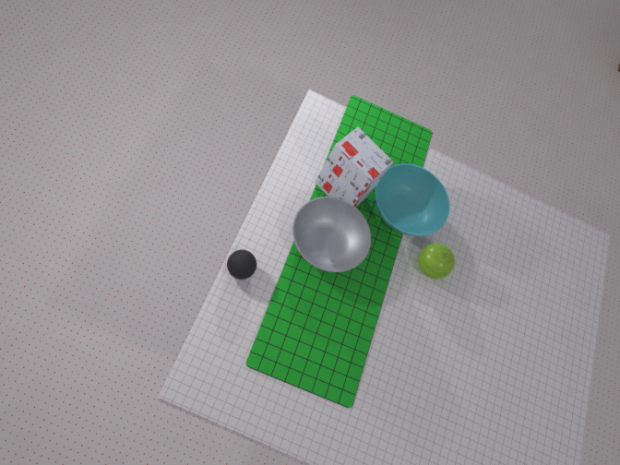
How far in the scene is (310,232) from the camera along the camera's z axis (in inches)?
46.28

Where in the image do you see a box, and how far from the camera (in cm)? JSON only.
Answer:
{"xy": [353, 168], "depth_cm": 109.8}

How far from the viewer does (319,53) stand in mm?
2290

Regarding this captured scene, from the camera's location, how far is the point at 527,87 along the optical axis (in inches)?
98.77

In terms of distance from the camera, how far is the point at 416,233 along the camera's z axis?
1.207 m

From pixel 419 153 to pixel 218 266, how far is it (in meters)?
0.799

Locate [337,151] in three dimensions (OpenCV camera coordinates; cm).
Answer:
(5.2, -15.5, 110.4)

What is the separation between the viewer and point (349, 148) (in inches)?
43.19

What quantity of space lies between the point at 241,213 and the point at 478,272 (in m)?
0.918

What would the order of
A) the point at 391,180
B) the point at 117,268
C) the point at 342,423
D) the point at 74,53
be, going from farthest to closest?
1. the point at 74,53
2. the point at 117,268
3. the point at 391,180
4. the point at 342,423

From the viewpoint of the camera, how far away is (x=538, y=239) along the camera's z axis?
1.323m

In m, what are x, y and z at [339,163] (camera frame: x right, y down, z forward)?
(0.057, -0.135, 1.124)

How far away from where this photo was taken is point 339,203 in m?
1.175

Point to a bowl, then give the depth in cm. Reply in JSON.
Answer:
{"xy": [331, 234], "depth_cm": 118.7}

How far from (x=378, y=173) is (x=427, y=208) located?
22.1 centimetres

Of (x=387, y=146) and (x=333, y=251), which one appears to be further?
(x=387, y=146)

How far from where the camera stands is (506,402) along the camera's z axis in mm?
1144

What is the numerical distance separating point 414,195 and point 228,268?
459mm

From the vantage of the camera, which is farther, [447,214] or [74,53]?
[74,53]

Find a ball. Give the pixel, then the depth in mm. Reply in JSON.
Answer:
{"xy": [242, 264], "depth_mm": 1060}
